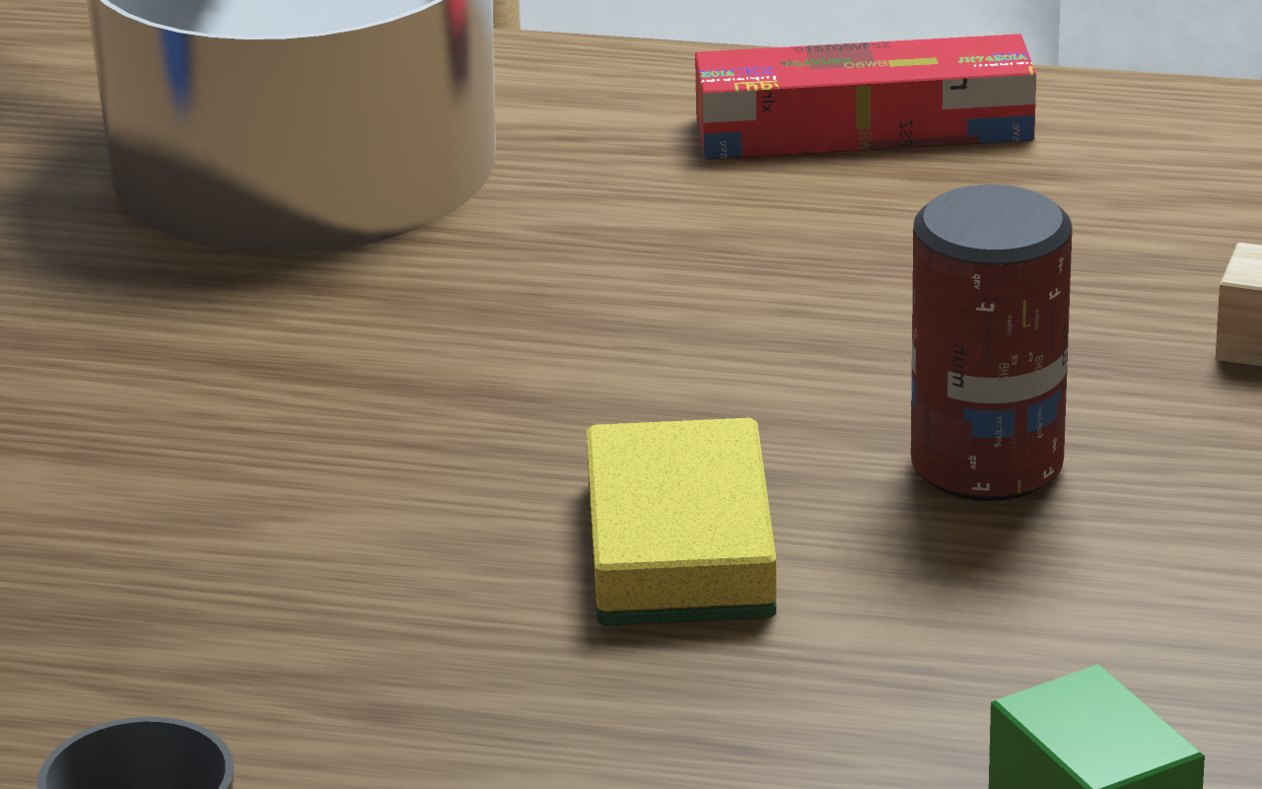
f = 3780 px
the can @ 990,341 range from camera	1.57 m
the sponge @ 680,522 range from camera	1.55 m
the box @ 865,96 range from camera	1.88 m
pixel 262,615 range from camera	1.55 m
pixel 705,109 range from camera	1.88 m
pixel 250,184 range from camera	1.81 m
